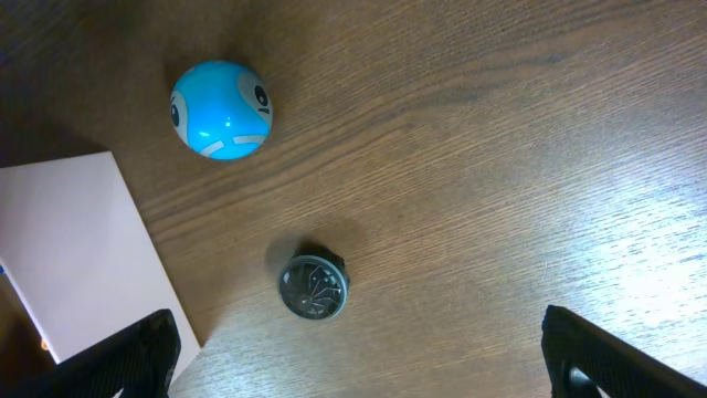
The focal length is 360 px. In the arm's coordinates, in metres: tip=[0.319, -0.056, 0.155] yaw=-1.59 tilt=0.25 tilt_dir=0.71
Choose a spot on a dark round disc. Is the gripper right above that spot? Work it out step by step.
Dark round disc: at (315, 286)
Where the gripper would land: (390, 190)
Gap right in the picture: about -0.050 m
Gap up in the picture: about -0.068 m
Picture right, in the arm's axes = (cos(yaw), sin(yaw)) = (cos(-1.59), sin(-1.59)) = (-0.019, -1.000)
Picture up, in the arm's axes = (-sin(yaw), cos(yaw)) = (1.000, -0.019)
Move = gap right * picture right + gap up * picture up = -0.050 * (-0.019, -1.000) + (-0.068) * (1.000, -0.019) = (-0.067, 0.051) m
New position = tip + move = (0.319, -0.056) + (-0.067, 0.051) = (0.252, -0.005) m
Length of the move = sqrt((-0.067)^2 + 0.051^2) = 0.084 m
Lined up (within 0.02 m)? 0.084 >= 0.02, so no
